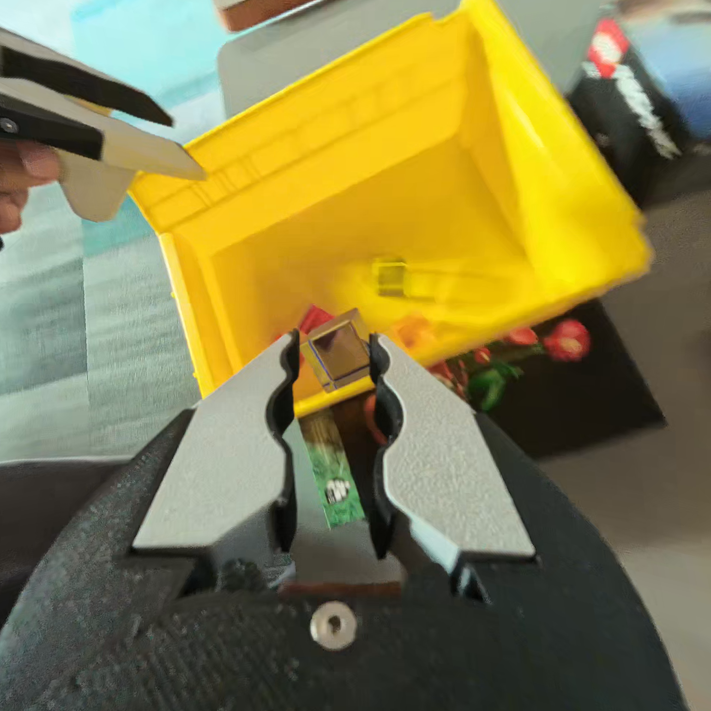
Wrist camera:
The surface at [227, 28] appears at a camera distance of 507 mm.
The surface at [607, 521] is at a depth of 315 mm.
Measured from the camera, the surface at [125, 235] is 1345 mm away.
